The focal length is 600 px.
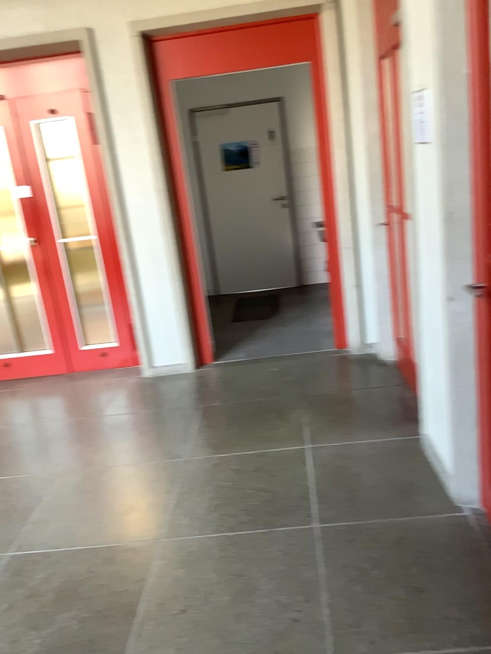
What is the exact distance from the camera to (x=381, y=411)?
353 cm

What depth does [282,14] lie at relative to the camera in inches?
153

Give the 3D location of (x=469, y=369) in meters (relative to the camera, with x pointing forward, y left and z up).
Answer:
(2.46, -0.92, -0.17)

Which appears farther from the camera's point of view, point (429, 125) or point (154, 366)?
point (154, 366)

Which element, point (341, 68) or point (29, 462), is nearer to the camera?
point (29, 462)

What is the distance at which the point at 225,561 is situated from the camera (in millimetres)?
2412

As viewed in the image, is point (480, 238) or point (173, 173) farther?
point (173, 173)

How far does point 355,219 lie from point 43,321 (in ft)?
8.43

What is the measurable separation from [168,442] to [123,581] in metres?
1.14

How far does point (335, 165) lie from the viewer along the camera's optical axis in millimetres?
4128

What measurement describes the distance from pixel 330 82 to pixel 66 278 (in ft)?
8.05

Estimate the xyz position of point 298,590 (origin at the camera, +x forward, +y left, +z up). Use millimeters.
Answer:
(2209, -195, -957)

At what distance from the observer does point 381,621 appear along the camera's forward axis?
2.02 meters

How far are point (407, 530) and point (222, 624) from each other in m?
0.83

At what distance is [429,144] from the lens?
2350 millimetres

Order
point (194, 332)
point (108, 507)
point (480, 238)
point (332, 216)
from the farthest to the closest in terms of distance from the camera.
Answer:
point (194, 332) > point (332, 216) > point (108, 507) > point (480, 238)

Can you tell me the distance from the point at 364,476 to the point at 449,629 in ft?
3.17

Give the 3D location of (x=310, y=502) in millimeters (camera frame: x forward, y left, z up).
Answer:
(2724, -292, -789)

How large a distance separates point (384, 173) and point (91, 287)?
2.38m

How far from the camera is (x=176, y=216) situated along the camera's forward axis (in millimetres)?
4383

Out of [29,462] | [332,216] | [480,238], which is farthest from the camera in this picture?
[332,216]

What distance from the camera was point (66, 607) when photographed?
7.52 feet

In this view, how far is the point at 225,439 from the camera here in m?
3.42
